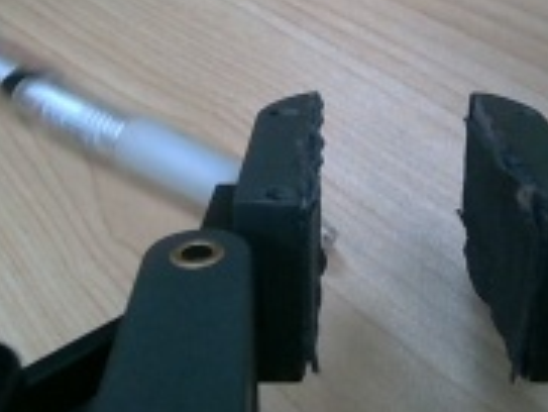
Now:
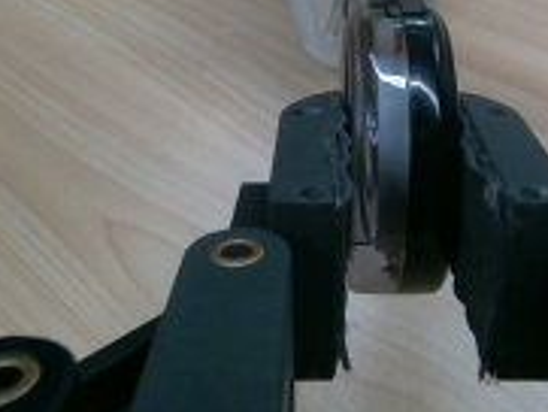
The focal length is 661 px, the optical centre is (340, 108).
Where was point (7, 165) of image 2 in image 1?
hidden
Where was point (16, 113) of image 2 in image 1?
hidden
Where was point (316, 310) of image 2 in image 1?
on the gripper
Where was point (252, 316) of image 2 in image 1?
on the gripper
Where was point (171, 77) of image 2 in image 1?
out of view
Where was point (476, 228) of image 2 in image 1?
on the gripper
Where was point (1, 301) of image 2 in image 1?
out of view
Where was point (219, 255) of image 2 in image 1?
on the gripper
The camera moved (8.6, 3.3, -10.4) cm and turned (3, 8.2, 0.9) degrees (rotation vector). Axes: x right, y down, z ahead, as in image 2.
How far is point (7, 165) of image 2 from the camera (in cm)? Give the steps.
In image 1: hidden, so can't triangulate
Estimated depth: about 21.5 cm
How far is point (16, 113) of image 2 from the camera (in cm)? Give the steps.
In image 1: hidden, so can't triangulate
Estimated depth: about 22.9 cm
